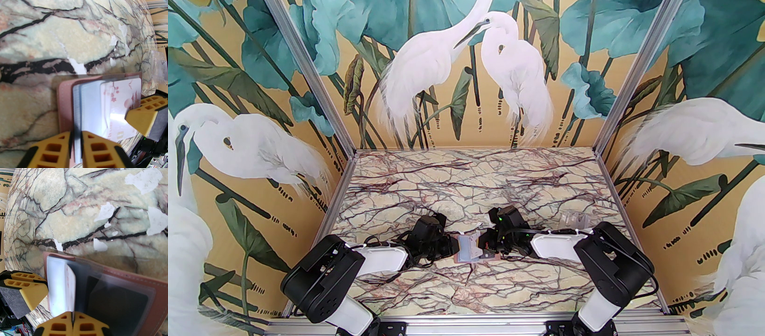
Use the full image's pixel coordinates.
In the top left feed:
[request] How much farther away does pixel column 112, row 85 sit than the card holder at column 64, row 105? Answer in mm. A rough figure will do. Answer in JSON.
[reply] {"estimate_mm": 29}
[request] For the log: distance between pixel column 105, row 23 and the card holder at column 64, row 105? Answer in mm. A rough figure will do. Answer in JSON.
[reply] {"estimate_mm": 109}
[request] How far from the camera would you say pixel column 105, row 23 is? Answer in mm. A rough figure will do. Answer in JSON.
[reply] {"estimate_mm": 122}
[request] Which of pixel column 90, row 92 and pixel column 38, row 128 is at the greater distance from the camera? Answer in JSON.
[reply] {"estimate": "pixel column 90, row 92"}
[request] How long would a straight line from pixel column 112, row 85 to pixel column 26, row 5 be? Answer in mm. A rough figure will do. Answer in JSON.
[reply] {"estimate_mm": 110}
